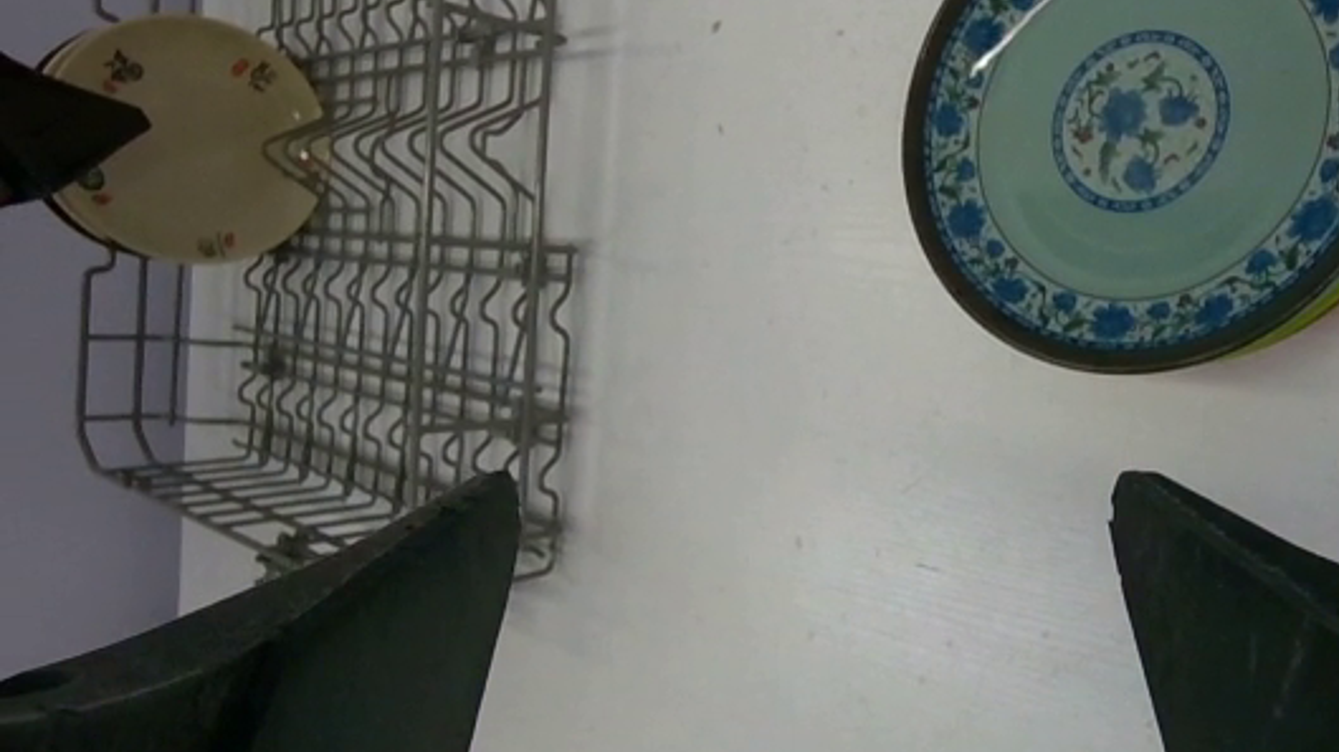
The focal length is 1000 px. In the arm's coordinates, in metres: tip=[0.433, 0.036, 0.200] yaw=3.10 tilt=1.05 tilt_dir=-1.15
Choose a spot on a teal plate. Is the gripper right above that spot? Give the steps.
Teal plate: at (1168, 105)
Where the gripper would land: (1216, 435)
Error right in the image: about 0.001 m
Error up in the image: about 0.097 m
Image right, in the arm's axes = (cos(yaw), sin(yaw)) = (cos(3.10), sin(3.10)) = (-0.999, 0.042)
Image up, in the arm's axes = (-sin(yaw), cos(yaw)) = (-0.042, -0.999)
Move = error right * image right + error up * image up = 0.001 * (-0.999, 0.042) + 0.097 * (-0.042, -0.999) = (-0.005, -0.097) m
New position = tip + move = (0.433, 0.036) + (-0.005, -0.097) = (0.428, -0.061) m
Length of the move = sqrt((-0.005)^2 + (-0.097)^2) = 0.097 m
Lined up (within 0.02 m)? 0.097 >= 0.02, so no
